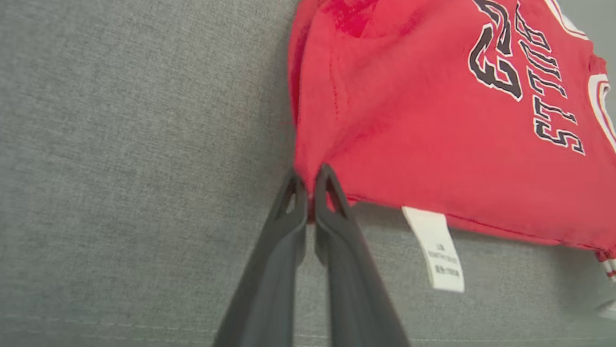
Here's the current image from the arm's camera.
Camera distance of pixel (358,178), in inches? Pixel (358,178) sits about 6.1 inches away.
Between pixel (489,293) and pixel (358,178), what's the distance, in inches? My estimate is 5.8 inches.
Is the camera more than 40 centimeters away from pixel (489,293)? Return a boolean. False
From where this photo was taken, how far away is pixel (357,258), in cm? That's 7.4 centimeters.
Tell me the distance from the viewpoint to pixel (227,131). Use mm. It's about 144 millimeters away.
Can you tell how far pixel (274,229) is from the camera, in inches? 3.2 inches, roughly.
